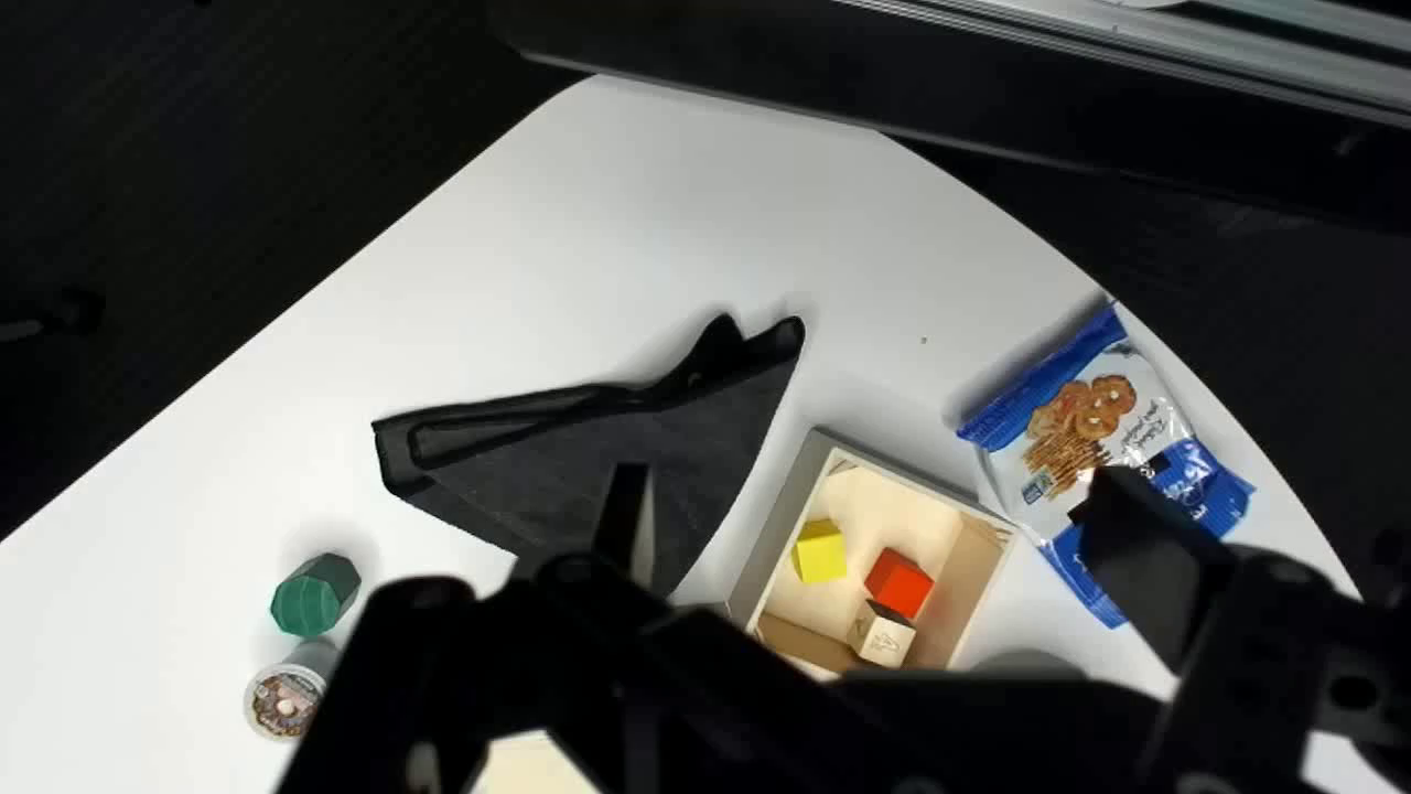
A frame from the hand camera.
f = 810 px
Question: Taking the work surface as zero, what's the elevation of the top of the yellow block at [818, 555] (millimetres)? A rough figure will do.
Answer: 28

